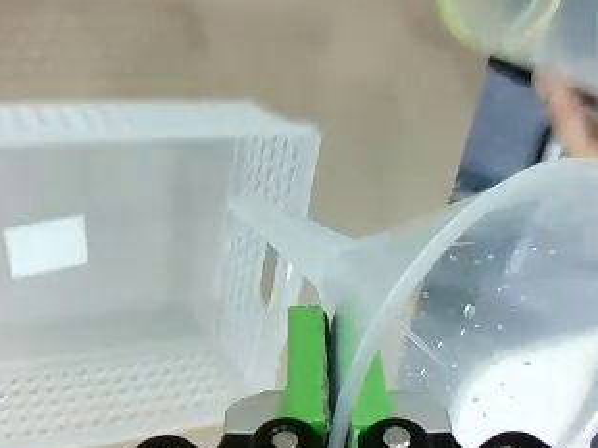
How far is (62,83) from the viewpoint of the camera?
378 millimetres

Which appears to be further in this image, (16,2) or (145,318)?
(145,318)

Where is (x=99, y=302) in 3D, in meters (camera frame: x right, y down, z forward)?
(-0.135, 0.054, 0.458)

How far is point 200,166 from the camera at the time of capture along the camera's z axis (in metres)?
0.446

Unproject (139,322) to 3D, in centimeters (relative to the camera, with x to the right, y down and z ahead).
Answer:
(-11.3, 7.0, 48.2)

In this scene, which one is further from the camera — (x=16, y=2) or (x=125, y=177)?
(x=125, y=177)

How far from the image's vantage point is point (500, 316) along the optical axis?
0.604 feet

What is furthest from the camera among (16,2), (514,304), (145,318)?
(145,318)

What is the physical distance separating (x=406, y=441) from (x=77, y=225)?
35.8 centimetres

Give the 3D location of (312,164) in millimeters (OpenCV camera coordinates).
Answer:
(8, -34, 392)

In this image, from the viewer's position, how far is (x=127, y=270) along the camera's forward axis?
457mm

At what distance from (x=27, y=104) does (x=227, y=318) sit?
8.82 inches

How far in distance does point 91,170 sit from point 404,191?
0.246 metres

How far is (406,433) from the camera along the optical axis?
10.6 cm

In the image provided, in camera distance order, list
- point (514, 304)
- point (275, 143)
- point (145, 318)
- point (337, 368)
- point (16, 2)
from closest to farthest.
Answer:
point (337, 368)
point (514, 304)
point (16, 2)
point (275, 143)
point (145, 318)

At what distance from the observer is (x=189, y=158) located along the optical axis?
0.440 meters

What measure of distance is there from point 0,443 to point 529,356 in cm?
34.4

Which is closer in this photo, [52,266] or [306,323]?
[306,323]

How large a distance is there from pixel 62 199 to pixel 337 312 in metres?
0.312

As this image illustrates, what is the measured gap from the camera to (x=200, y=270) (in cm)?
48.5

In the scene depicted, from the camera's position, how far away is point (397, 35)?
1.532 feet

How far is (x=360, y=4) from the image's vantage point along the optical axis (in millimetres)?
443

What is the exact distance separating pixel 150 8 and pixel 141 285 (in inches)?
7.43
